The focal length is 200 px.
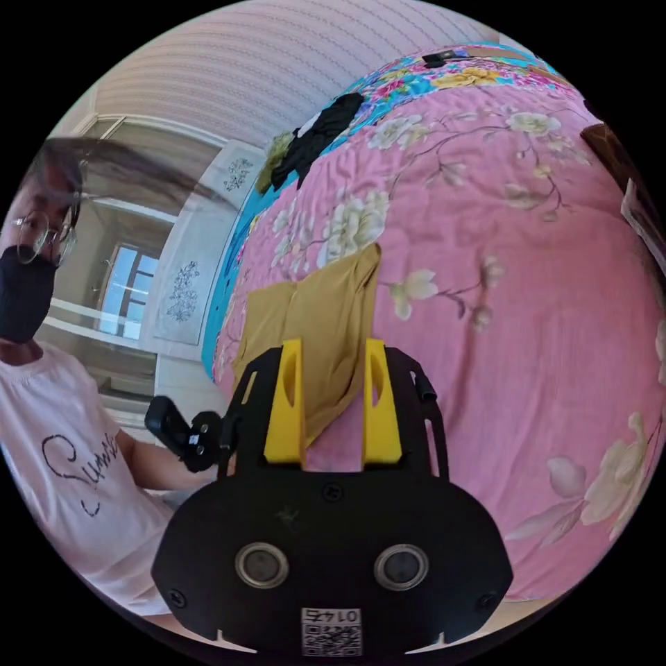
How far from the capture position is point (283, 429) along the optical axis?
0.07 meters

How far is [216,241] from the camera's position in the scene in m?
1.07

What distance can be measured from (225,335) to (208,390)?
34.37 inches

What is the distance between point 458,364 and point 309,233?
0.37 metres

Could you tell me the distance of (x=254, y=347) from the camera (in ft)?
1.41

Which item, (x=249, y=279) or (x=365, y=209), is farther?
(x=249, y=279)

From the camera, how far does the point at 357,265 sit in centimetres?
22.3

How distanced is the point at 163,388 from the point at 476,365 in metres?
1.62

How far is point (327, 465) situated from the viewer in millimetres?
213

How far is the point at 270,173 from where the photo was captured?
0.81 meters

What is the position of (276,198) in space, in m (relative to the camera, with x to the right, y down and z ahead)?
(-0.233, -0.564, 0.638)

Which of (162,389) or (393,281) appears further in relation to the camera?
(162,389)

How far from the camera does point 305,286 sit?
12.11 inches

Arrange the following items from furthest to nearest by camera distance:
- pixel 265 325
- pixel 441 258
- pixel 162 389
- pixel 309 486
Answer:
1. pixel 162 389
2. pixel 265 325
3. pixel 441 258
4. pixel 309 486

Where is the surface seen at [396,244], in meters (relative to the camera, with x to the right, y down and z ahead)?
(0.071, -0.110, 0.202)

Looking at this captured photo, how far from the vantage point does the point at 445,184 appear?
15.8cm

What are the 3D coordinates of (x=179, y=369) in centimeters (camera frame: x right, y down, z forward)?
(-107.7, 19.9, 109.4)

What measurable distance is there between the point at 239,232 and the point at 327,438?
1.30 meters

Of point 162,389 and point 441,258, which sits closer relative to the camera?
point 441,258

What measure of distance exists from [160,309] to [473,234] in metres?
1.43

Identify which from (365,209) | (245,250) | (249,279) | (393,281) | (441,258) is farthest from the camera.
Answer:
(245,250)

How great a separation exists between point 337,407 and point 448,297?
157mm

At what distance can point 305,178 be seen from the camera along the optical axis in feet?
1.37
